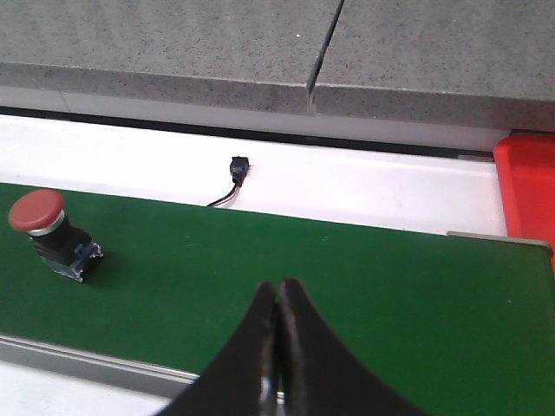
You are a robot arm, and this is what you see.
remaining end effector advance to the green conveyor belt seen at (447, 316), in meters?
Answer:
0.16
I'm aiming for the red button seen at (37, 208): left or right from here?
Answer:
left
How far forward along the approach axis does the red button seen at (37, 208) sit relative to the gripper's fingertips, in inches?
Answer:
7
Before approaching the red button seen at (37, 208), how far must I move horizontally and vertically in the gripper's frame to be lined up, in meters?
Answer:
left: 0.17, down: 0.04
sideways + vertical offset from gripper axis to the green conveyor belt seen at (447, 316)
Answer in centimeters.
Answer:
right: 12, down: 11
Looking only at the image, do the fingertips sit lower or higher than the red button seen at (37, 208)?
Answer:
lower
